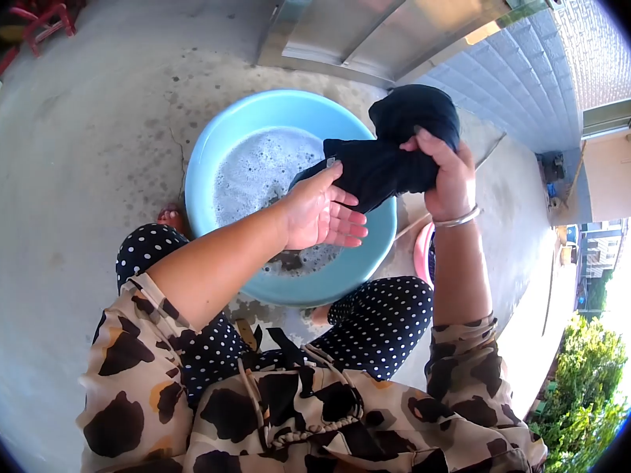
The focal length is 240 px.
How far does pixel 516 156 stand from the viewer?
1.60m

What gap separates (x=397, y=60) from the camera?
82.9 cm

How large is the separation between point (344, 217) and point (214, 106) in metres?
0.64

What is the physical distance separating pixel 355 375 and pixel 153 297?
203mm

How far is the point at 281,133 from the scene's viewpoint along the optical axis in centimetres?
71.1

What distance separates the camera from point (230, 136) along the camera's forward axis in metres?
0.56

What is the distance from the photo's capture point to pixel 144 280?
0.582 ft

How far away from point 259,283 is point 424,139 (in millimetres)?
542

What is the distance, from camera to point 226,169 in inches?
24.57

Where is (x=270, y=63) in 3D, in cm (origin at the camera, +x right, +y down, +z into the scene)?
(-16.3, -64.4, 72.9)

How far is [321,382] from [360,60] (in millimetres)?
1093

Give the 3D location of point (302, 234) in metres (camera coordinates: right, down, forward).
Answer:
(-0.015, -0.003, 0.289)

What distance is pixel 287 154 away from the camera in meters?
0.71

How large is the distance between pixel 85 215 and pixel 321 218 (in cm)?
68.8

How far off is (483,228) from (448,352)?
119.6 cm

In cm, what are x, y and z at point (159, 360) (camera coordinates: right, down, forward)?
(-13.1, 10.7, 15.5)

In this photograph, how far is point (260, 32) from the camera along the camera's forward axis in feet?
2.17

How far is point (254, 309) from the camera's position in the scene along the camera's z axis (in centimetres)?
69.9
